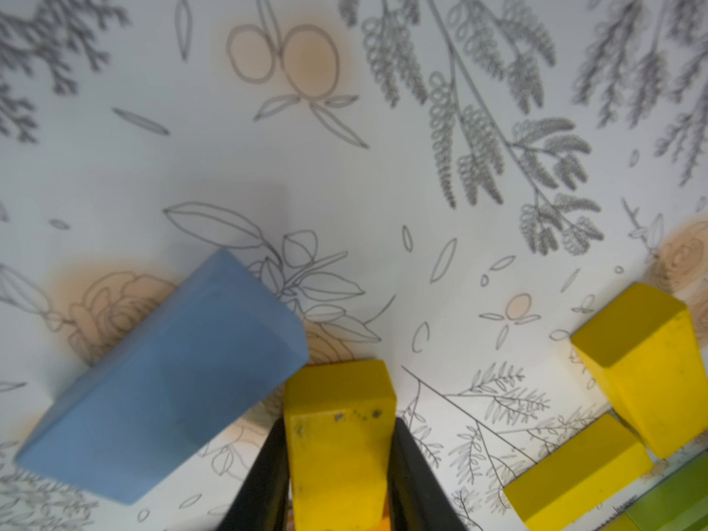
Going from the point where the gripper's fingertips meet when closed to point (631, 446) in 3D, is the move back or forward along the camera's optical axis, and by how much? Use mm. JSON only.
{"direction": "forward", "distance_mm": 40}

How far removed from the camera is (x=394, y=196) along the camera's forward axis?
73 mm

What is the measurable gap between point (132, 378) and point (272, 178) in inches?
1.89

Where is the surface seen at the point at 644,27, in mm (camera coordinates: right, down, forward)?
(66, -51, 72)

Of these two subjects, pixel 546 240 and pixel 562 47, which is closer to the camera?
pixel 562 47

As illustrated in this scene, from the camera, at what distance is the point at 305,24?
0.177ft

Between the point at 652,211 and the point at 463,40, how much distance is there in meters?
0.082

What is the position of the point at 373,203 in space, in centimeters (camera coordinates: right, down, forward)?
(0.4, -1.4, 7.2)

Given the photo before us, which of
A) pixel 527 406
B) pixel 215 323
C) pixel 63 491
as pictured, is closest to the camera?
pixel 215 323

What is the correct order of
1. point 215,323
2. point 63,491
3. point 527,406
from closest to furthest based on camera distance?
point 215,323
point 63,491
point 527,406

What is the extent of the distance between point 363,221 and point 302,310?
27 mm

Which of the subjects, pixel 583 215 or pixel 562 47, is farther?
pixel 583 215

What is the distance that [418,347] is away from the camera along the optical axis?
96mm

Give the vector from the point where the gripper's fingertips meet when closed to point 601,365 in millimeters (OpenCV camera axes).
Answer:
(87, -19, 9)

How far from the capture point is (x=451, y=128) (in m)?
0.070

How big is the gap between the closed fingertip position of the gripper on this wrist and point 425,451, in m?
0.048

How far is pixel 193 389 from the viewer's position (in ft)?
0.207

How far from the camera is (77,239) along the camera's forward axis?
57mm

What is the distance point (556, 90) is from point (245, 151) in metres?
0.072

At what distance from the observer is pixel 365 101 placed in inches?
2.44

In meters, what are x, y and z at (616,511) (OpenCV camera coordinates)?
(0.169, 0.150, 0.206)

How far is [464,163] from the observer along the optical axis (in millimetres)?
74

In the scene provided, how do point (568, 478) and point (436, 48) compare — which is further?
point (568, 478)

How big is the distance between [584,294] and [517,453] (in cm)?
7.8

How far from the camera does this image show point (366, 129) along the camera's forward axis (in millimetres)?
64

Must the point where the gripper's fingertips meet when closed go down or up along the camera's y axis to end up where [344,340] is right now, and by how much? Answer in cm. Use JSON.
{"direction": "up", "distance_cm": 3.0}

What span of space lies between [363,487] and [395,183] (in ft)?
0.273
